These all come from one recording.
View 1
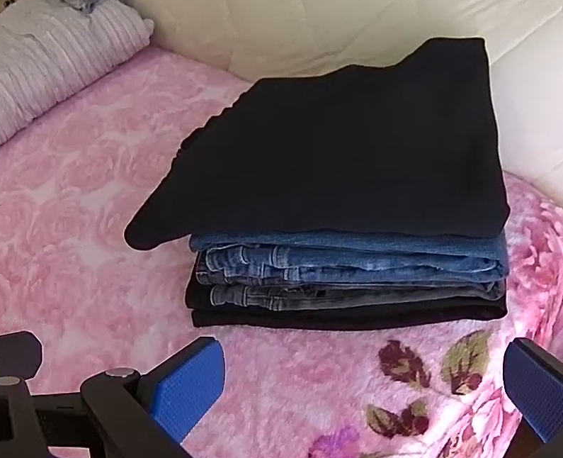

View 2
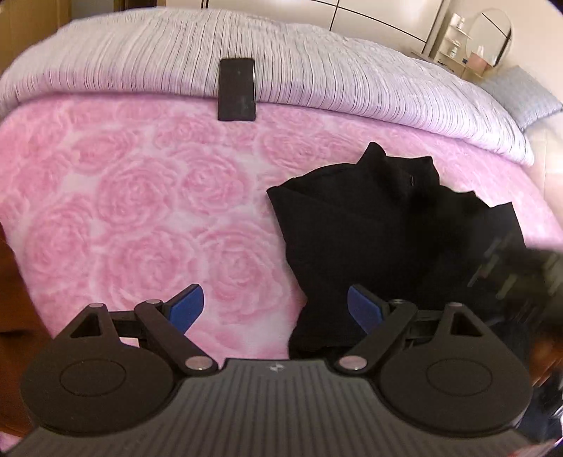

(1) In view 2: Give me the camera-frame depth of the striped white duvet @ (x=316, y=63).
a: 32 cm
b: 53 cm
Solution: b: 53 cm
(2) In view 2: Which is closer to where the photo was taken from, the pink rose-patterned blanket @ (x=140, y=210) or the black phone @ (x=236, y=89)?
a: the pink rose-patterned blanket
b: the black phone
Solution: a: the pink rose-patterned blanket
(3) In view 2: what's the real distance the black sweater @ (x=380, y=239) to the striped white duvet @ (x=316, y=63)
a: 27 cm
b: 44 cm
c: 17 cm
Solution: b: 44 cm
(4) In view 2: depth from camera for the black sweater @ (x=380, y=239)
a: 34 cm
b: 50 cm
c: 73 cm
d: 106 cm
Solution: a: 34 cm
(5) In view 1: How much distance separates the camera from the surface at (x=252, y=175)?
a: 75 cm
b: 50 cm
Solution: b: 50 cm
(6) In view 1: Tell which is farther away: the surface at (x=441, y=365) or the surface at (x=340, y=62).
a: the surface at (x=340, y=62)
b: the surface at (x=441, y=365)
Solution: a: the surface at (x=340, y=62)
